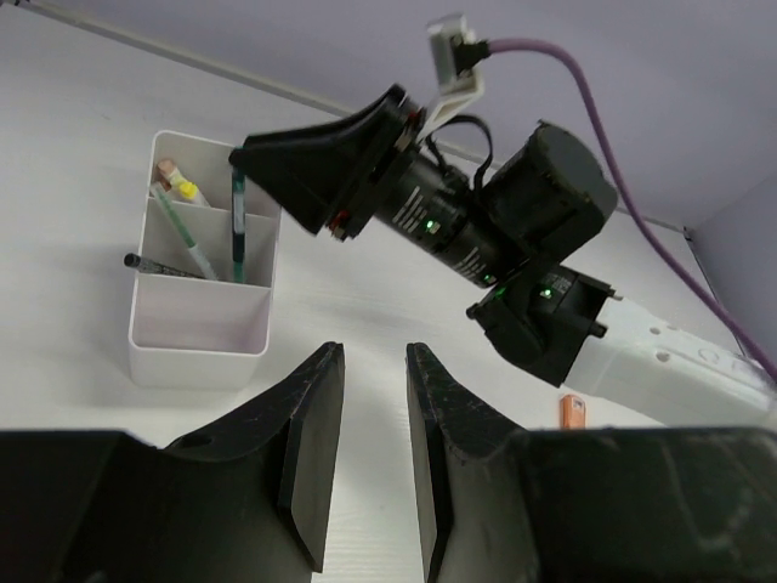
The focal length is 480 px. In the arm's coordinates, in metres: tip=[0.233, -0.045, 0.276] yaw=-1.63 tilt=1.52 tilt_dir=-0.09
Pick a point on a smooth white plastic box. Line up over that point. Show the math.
Smooth white plastic box: pixel (198, 330)
Spot straight below the gripper: (237, 516)
Error right in the image ≈ -0.059 m
Error up in the image ≈ 0.131 m
Image right, in the arm's axes = (cos(yaw), sin(yaw)) = (cos(-1.63), sin(-1.63)) = (-0.059, -0.998)
Image up, in the arm's axes = (-sin(yaw), cos(yaw)) = (0.998, -0.059)
Move = error right × image right + error up × image up = -0.059 × (-0.059, -0.998) + 0.131 × (0.998, -0.059) = (0.134, 0.051) m
Target = tip + move = (0.233, -0.045) + (0.134, 0.051) = (0.367, 0.006) m
Distance to move = √(0.134² + 0.051²) = 0.143 m
Lined up to begin with (within 0.02 m)? 0.143 ≥ 0.02, so no
